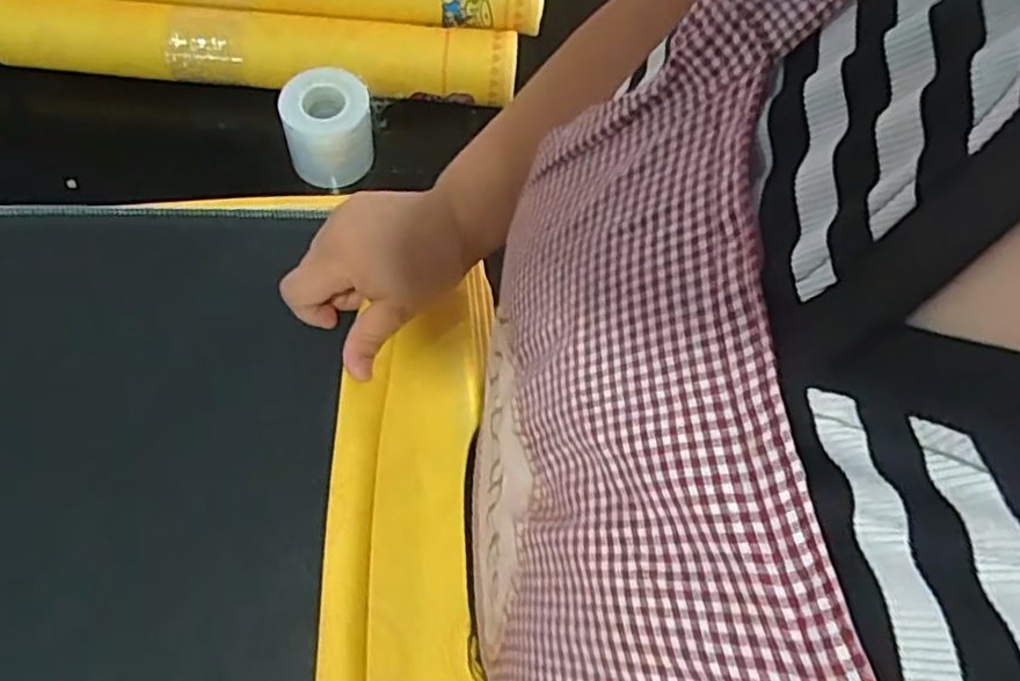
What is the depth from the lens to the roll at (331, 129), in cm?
57.5
